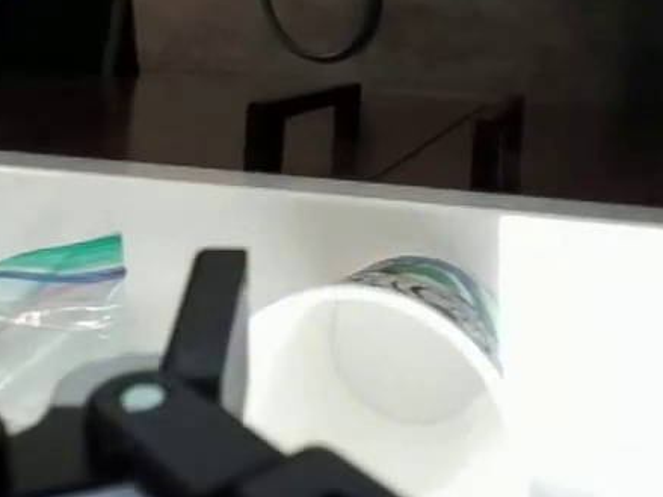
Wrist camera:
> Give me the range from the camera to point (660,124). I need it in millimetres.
1201 millimetres
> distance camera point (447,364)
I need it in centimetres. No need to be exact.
39 centimetres
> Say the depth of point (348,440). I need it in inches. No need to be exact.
15 inches
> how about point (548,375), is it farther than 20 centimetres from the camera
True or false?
true
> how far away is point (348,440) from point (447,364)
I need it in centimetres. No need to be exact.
5 centimetres
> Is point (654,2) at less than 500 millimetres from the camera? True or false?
false
